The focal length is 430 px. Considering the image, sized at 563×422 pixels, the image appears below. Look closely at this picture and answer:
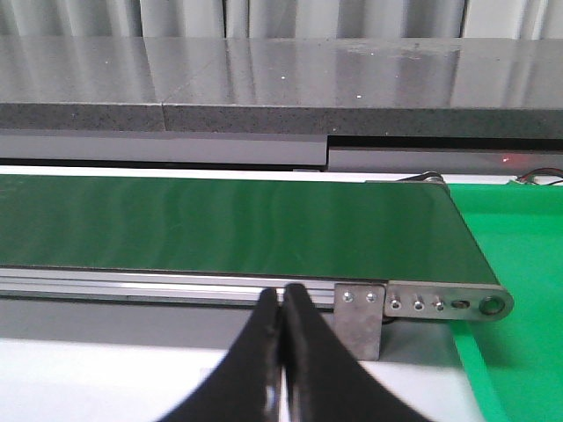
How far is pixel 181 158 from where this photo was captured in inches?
24.37

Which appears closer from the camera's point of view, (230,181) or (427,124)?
(230,181)

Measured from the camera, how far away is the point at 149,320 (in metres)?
0.358

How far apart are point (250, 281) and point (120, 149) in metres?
0.400

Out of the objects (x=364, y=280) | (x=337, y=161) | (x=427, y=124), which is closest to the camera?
(x=364, y=280)

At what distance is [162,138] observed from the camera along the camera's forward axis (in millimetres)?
603

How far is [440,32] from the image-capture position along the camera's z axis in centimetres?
111.5

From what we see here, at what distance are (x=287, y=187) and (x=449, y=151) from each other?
286 millimetres

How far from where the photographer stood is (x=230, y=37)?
1.125 metres

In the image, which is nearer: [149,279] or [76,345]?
[149,279]

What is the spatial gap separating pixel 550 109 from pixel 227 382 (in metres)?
0.593

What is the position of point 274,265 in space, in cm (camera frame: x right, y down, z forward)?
(-0.3, 4.6, 30.6)

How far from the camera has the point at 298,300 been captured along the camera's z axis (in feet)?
0.337

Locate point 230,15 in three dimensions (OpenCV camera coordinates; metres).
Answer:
(-0.122, -0.474, 1.115)

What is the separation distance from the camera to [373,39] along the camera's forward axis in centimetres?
114.3

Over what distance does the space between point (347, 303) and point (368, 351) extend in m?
0.047

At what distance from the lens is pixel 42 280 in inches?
12.21

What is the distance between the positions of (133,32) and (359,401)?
1.266 metres

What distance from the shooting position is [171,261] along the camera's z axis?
1.021ft

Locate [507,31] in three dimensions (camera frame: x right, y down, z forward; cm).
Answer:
(56.0, -41.6, 107.3)

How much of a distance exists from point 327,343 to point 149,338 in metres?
0.292

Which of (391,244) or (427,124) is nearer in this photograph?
(391,244)

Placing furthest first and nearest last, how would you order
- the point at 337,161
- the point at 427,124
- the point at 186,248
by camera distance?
1. the point at 337,161
2. the point at 427,124
3. the point at 186,248
